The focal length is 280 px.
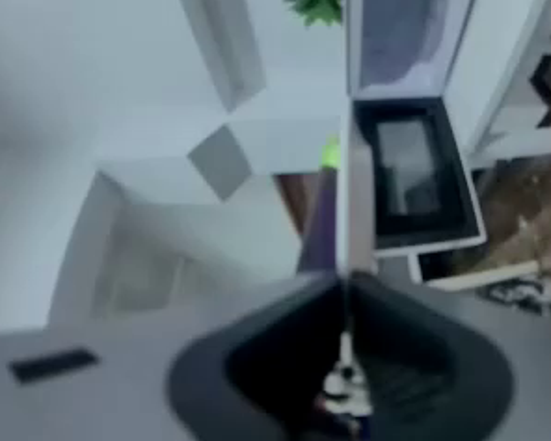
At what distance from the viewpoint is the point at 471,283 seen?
1.298 meters

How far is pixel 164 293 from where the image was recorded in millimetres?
3299

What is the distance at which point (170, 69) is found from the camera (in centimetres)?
88.7

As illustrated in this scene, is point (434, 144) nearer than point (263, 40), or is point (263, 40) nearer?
point (434, 144)

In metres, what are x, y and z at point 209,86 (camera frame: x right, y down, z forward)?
(-0.256, -0.463, 0.944)

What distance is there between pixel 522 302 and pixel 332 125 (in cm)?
137.0

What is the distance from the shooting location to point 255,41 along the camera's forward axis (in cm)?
90.4

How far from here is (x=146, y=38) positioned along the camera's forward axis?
77.0 centimetres

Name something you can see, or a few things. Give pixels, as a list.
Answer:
- plate (352, 198)
- eggplant (315, 227)

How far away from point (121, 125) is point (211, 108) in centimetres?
47.3

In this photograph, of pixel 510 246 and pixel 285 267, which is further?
pixel 285 267

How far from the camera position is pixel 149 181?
1286mm

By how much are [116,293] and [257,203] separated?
1.859 m

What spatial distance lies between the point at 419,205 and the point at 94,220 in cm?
136.9

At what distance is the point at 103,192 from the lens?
4.368ft

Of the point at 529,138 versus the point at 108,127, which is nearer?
the point at 529,138

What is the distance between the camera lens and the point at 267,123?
105.3cm

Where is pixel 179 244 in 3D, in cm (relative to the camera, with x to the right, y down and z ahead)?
(-94.5, 25.6, 289.7)
